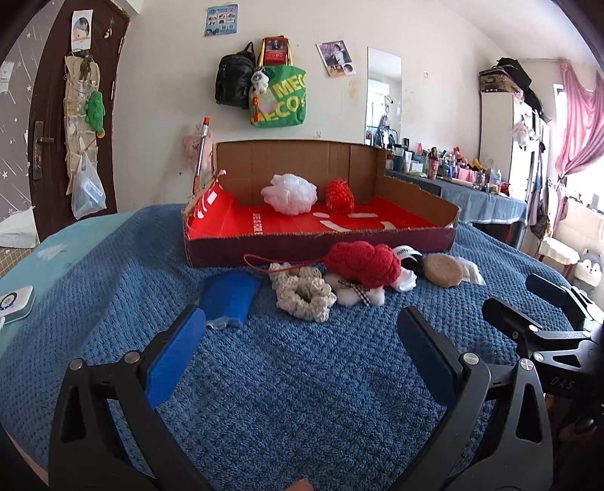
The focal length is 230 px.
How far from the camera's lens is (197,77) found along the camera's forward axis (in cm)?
106.7

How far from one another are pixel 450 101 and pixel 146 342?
2.304 m

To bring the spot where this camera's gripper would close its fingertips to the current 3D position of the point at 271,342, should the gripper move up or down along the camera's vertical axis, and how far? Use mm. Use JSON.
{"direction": "down", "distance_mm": 37}

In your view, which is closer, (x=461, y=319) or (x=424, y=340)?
(x=424, y=340)

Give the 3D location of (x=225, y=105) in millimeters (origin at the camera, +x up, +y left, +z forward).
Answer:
(817, 445, 1186)

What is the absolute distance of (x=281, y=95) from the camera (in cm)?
109.4

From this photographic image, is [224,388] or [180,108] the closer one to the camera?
[224,388]

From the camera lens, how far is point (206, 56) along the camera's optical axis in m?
1.020

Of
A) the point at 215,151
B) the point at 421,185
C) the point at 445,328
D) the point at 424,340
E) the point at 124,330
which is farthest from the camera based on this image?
the point at 421,185

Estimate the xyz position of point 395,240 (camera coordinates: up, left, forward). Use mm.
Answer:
(1, -114, 262)

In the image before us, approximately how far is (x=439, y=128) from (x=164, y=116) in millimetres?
2039

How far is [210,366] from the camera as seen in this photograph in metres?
0.126

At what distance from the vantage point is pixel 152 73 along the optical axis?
3.183 feet

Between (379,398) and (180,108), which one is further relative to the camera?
(180,108)

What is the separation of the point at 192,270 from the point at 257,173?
0.284 m

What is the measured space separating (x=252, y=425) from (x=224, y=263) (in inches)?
6.89

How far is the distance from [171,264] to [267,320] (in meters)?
0.139

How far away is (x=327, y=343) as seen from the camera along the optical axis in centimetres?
15.4

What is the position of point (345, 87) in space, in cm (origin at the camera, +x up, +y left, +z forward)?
(101.5, -30.6, 128.2)

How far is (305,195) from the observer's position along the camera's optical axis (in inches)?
15.73

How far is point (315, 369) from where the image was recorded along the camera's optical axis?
5.16 inches

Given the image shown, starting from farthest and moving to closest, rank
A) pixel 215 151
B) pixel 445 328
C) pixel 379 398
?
pixel 215 151 → pixel 445 328 → pixel 379 398

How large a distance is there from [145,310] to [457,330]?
0.268 m

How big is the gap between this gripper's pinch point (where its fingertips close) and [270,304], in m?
0.071

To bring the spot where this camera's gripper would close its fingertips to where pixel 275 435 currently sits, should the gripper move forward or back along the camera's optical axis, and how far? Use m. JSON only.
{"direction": "back", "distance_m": 0.044}

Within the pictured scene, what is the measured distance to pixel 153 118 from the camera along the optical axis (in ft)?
3.614

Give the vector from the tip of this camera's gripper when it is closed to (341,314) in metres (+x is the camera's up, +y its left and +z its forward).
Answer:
(-0.027, -0.035, 0.056)
